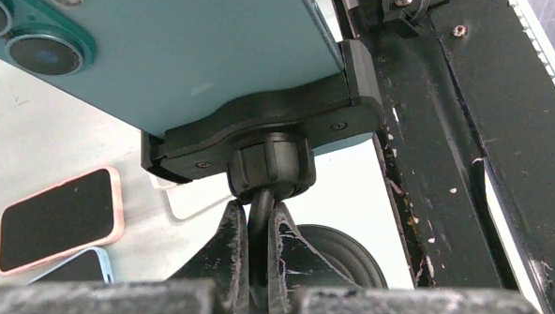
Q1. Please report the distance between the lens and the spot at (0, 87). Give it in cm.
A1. About 51.3cm.

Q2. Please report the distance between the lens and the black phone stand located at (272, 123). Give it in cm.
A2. About 12.3cm.

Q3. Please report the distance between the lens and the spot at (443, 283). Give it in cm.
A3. About 27.0cm.

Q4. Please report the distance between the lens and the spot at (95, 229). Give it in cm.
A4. About 36.9cm.

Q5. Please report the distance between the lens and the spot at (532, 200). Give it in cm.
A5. About 26.6cm.

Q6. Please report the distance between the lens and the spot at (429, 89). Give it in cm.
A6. About 31.8cm.

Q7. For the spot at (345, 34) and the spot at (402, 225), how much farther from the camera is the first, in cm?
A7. About 7.3cm.

